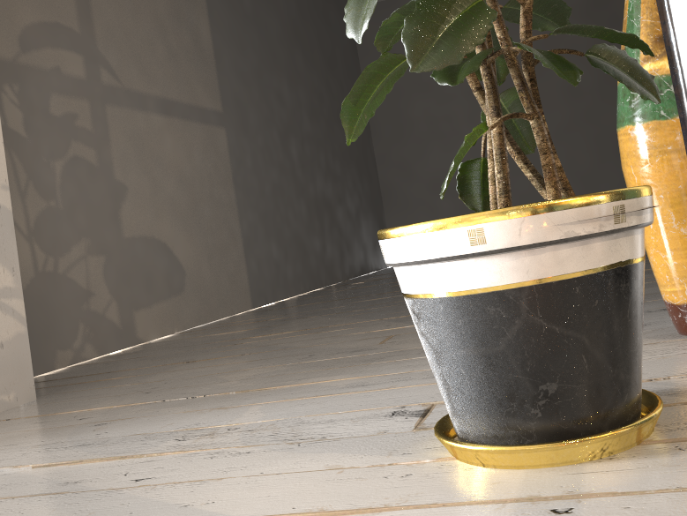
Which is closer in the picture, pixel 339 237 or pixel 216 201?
pixel 216 201

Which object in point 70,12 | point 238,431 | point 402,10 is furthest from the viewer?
point 70,12

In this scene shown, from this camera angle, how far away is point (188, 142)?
13.7ft

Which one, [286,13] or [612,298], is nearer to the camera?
[612,298]

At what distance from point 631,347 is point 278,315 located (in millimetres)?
2999

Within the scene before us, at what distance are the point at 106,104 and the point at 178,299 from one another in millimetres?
996

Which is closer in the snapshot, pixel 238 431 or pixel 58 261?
pixel 238 431

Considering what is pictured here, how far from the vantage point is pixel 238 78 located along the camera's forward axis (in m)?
4.89

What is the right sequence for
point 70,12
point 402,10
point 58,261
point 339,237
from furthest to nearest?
point 339,237
point 70,12
point 58,261
point 402,10

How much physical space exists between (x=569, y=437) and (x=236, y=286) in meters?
3.67

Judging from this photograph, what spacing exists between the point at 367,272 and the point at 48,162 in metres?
4.05

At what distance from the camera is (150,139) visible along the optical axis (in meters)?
3.82

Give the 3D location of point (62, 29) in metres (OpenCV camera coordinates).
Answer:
(-1.19, -0.96, 3.27)

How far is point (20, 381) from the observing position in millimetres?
2210

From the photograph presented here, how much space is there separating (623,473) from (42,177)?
2704 mm

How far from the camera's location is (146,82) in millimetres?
3854

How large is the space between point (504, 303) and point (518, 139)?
0.44m

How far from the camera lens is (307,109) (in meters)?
6.02

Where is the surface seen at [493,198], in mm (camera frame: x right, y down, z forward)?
(202, -79, 1041)

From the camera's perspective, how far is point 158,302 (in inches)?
146

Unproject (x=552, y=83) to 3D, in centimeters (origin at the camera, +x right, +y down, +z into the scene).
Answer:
(196, -163, 712)

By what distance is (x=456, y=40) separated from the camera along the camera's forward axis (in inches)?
34.5

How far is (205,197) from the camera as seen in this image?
14.0ft
